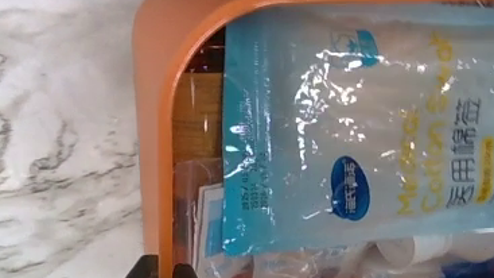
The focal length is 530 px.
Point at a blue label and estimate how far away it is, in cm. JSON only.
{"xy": [351, 197], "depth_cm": 19.2}
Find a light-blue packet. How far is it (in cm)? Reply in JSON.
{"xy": [417, 119], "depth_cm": 18.7}
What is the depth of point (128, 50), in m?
0.218
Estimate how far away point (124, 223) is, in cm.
25.1
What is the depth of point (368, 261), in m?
0.234
